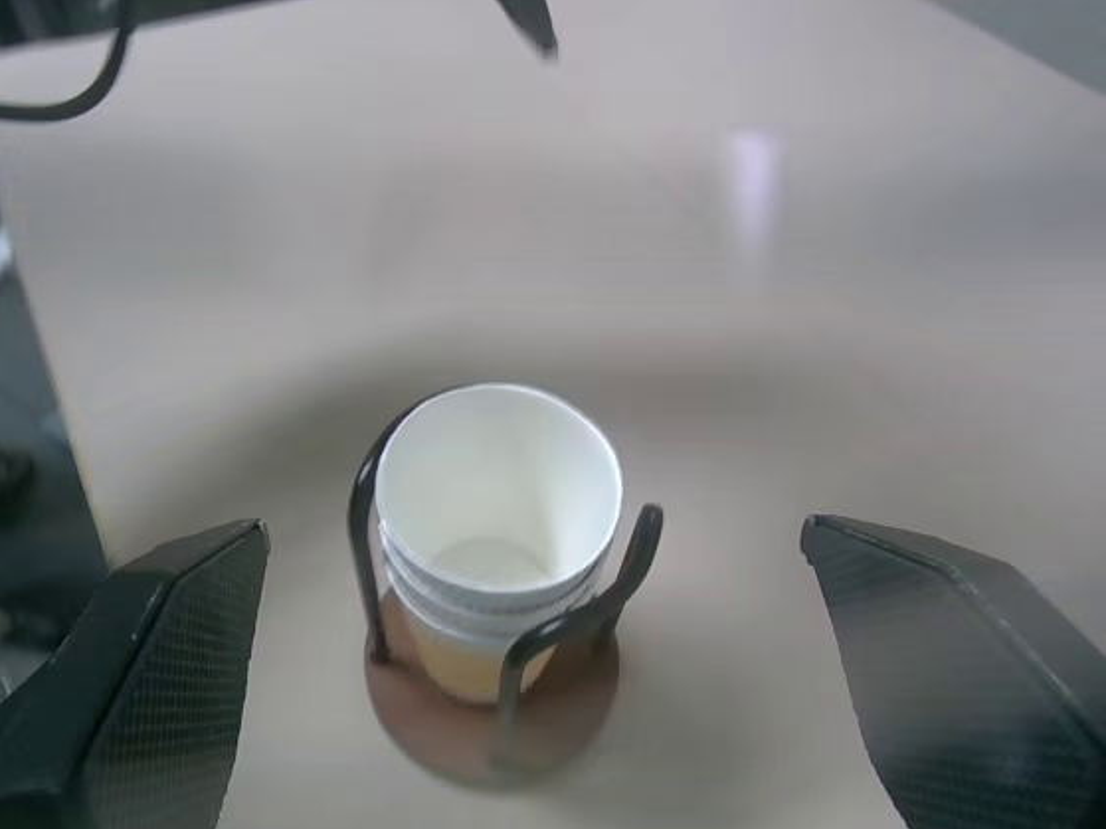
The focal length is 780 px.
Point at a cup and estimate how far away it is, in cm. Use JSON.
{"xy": [497, 479], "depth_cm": 25.8}
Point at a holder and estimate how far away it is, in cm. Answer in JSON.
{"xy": [461, 742], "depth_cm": 30.0}
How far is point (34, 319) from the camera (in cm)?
43.4
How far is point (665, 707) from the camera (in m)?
0.309
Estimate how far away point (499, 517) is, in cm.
26.7
